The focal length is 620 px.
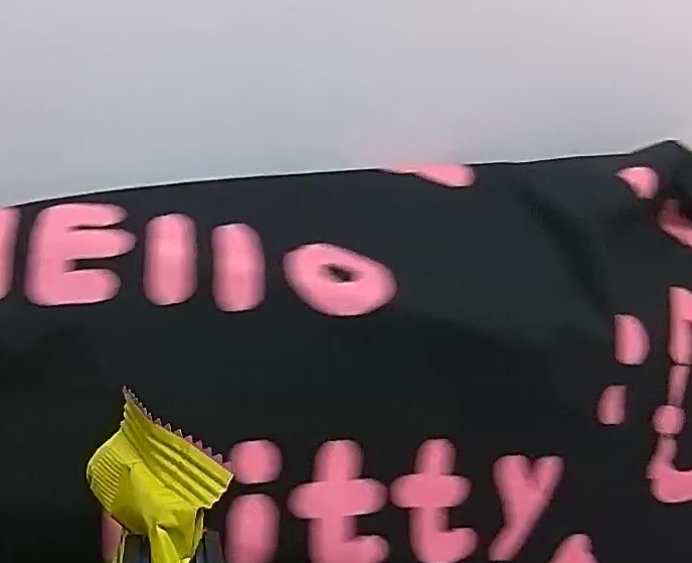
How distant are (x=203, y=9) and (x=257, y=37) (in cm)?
4.2

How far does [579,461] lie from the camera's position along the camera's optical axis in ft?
1.302

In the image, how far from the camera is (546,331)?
0.391 m

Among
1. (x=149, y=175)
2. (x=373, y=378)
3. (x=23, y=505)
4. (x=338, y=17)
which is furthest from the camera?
(x=338, y=17)

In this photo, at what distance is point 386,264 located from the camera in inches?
14.75

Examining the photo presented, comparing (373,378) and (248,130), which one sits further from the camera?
(248,130)

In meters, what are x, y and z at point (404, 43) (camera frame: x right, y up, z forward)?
(0.056, 0.189, 0.475)

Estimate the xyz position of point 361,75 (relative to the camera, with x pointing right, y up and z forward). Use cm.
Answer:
(1.9, 15.6, 45.7)

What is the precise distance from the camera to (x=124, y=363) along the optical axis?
0.290 m

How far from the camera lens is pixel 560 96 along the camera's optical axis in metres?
0.584

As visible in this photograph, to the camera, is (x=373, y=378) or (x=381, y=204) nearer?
(x=373, y=378)

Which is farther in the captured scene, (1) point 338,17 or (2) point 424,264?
(1) point 338,17

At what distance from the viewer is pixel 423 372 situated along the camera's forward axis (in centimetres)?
34.8

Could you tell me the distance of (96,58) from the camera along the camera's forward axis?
1.159 feet

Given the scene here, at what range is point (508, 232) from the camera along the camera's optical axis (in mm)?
453

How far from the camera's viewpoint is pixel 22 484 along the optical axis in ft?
0.850

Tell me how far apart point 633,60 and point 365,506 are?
2.003 feet

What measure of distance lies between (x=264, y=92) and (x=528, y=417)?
10.72 inches

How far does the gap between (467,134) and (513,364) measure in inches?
8.94

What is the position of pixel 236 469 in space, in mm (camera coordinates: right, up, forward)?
(-52, -92, 294)

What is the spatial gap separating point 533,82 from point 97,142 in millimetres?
402

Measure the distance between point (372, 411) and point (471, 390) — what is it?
67 millimetres

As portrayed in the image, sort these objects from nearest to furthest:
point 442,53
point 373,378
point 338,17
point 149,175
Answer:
point 373,378 < point 149,175 < point 338,17 < point 442,53
